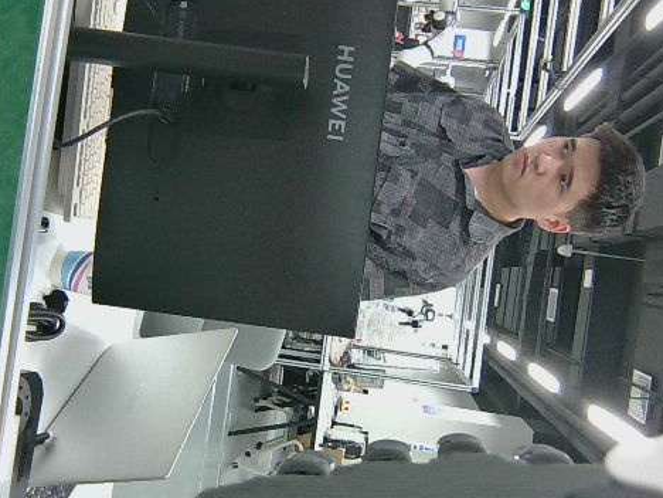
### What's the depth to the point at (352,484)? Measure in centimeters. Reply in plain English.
The point at (352,484) is at a depth of 10.9 cm.

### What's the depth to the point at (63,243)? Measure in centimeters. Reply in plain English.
The point at (63,243) is at a depth of 81.5 cm.

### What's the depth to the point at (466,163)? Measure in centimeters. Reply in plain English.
The point at (466,163) is at a depth of 116.6 cm.

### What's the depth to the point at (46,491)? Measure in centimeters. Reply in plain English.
The point at (46,491) is at a depth of 88.7 cm.

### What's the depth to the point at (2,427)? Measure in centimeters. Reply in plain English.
The point at (2,427) is at a depth of 31.6 cm.

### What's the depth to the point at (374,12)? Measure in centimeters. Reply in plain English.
The point at (374,12) is at a depth of 77.1 cm.

